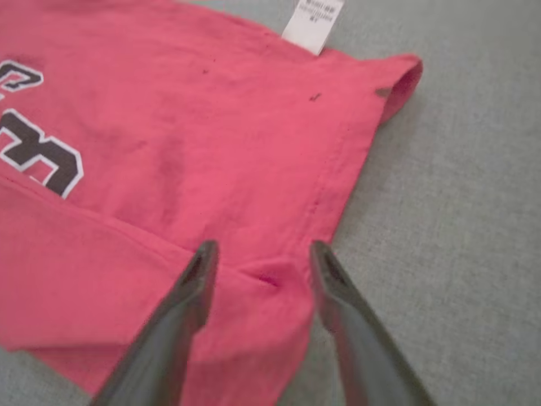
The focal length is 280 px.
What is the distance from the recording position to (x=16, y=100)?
20.3 centimetres

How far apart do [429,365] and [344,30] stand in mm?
224

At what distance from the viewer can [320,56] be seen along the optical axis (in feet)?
0.681

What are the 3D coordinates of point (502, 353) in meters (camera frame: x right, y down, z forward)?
(0.113, 0.073, 0.129)

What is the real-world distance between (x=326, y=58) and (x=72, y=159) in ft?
0.619

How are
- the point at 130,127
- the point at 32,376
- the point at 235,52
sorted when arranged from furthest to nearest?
the point at 235,52 > the point at 130,127 > the point at 32,376

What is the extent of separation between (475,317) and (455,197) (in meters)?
0.065

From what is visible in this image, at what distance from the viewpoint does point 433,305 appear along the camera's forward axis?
136 mm

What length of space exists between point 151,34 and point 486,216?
267 millimetres

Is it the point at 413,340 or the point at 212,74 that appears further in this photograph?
the point at 212,74

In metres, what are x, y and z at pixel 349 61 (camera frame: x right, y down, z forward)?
(0.055, -0.098, 0.203)

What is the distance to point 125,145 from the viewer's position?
187mm

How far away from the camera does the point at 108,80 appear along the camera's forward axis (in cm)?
21.2

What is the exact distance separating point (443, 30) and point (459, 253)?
0.188m

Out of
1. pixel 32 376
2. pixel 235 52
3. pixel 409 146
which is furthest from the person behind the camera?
pixel 235 52

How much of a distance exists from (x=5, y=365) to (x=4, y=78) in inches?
8.36

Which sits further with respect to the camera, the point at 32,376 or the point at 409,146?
the point at 409,146

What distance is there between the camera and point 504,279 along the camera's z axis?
0.143 meters

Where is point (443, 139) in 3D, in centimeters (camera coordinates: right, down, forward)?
(10.7, -3.9, 17.7)

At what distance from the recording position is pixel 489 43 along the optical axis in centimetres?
23.0

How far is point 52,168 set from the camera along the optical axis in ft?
0.590

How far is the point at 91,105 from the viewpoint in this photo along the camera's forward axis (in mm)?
203

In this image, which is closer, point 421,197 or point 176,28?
point 421,197
